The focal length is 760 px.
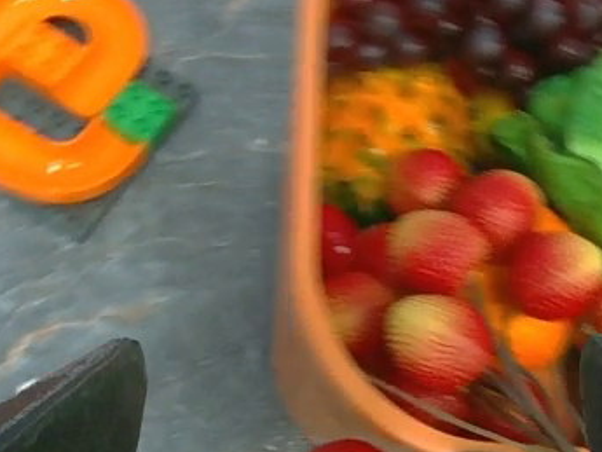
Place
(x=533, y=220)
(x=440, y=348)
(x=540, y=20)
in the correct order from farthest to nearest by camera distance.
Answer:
(x=540, y=20)
(x=533, y=220)
(x=440, y=348)

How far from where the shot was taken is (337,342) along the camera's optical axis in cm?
29.4

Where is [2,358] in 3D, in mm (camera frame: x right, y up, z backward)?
(-156, -71, -409)

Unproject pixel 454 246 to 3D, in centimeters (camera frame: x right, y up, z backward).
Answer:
(6.0, -0.8, -28.8)

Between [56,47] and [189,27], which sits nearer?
[56,47]

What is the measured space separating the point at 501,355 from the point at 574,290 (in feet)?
0.131

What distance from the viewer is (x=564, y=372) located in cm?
33.5

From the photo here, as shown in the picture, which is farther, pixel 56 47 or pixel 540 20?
pixel 56 47

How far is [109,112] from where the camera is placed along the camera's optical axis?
17.86 inches

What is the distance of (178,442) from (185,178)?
161 mm

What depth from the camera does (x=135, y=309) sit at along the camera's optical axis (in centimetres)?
43.5

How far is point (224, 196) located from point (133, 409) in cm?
33.8

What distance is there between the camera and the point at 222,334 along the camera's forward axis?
43.9 cm

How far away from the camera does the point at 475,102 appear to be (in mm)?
388

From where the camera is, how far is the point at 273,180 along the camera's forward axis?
19.29 inches

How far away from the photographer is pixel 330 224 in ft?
1.184

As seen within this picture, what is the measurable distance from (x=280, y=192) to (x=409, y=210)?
0.171 metres

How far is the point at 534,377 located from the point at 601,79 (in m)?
0.141

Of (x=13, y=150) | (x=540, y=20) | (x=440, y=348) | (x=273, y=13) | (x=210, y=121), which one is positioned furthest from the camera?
(x=273, y=13)

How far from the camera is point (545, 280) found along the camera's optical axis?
0.283 meters

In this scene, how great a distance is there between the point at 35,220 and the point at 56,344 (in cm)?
7.5

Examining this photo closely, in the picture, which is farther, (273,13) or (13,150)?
(273,13)

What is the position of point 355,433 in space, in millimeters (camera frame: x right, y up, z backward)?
(22, -83, -295)
